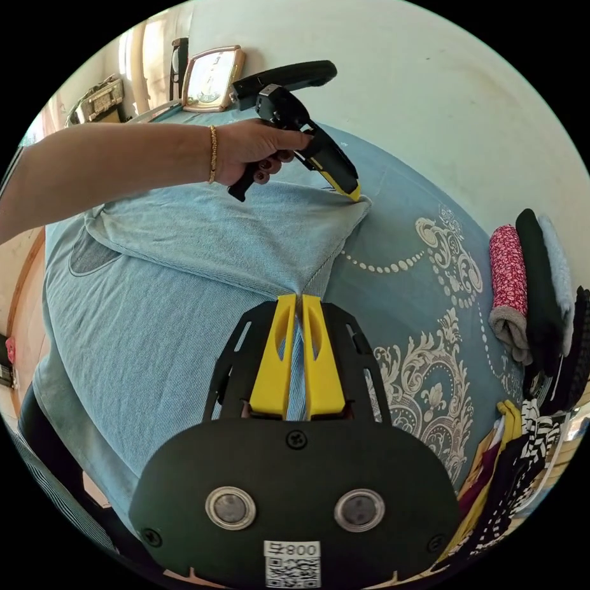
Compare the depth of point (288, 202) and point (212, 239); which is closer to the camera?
Should be point (212, 239).

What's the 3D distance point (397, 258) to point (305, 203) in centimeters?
About 22.6 centimeters apart.

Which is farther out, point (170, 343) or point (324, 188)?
It's point (324, 188).

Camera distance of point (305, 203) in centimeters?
It's roughly 34.5 centimeters from the lens.

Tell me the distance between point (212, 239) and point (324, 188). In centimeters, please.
Estimated: 27.9 centimeters.

